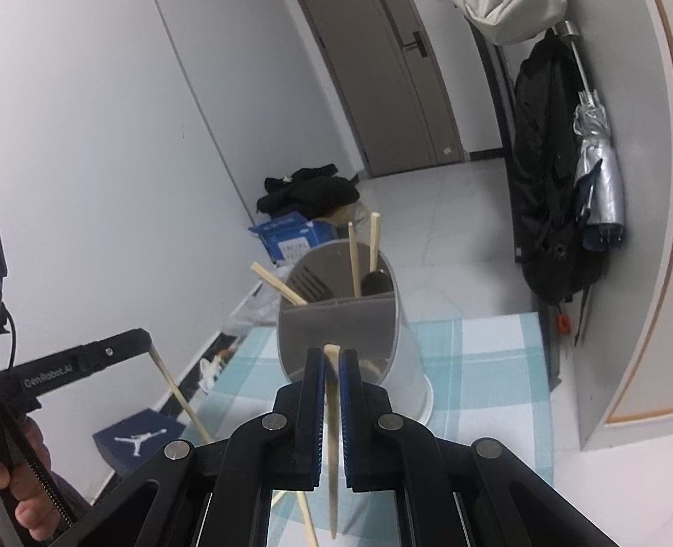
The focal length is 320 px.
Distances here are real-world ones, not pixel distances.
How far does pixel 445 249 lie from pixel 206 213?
1.040 metres

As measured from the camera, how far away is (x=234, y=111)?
1415 millimetres

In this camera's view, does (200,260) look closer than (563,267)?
No

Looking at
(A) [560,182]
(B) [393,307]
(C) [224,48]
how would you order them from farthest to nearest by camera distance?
(C) [224,48] > (A) [560,182] > (B) [393,307]

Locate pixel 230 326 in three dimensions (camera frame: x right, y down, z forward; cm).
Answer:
(-40.0, 20.0, 113.7)

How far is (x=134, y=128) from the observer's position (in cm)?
93.0

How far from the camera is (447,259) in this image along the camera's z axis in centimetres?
126.5

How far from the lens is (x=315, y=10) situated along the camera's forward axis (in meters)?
1.904

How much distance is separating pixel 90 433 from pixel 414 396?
1.034 meters

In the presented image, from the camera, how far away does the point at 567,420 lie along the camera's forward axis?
553mm

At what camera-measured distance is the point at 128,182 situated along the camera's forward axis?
36.22 inches

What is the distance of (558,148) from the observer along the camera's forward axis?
36.0 cm

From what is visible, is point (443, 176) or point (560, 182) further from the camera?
point (443, 176)

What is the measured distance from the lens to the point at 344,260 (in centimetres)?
27.7

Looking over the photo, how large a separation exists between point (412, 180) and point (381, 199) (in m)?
0.338

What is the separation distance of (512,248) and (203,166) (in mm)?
1349

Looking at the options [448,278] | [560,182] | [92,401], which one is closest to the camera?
[560,182]

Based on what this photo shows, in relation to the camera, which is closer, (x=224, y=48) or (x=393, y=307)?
(x=393, y=307)

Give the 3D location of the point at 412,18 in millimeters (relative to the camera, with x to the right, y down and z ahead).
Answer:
(558, -1875, 1721)

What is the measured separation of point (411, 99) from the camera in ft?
7.049

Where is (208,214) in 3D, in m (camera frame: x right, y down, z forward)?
(-0.541, -0.252, 1.251)

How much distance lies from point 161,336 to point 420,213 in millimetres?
1443

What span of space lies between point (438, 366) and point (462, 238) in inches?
45.19
